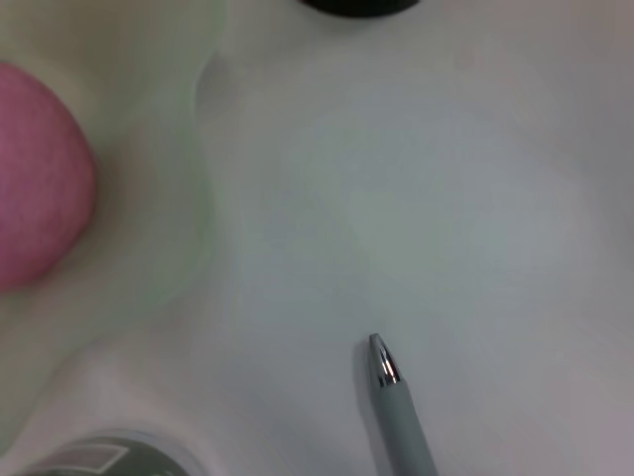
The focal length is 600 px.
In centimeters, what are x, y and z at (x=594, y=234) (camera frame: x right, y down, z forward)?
(10.0, -0.2, 21.4)

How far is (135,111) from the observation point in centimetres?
19.5

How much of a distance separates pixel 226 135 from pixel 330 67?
4.5cm

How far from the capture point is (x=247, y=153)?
207 millimetres

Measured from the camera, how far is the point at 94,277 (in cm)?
18.5

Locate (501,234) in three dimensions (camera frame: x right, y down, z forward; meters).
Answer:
(0.066, -0.002, 0.210)

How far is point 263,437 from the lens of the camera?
190mm

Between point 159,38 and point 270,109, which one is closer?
point 159,38

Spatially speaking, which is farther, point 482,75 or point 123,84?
point 482,75

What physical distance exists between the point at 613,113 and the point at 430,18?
76 mm

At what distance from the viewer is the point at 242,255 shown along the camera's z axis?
0.20 metres

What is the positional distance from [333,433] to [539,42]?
0.16m

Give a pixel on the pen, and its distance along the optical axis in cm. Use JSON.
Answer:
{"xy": [398, 409], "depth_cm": 18.7}

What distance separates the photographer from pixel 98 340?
0.19 meters

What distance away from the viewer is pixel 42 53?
0.20 m

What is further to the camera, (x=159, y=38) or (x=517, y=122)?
(x=517, y=122)

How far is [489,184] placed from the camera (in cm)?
21.3

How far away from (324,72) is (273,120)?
2.6 centimetres
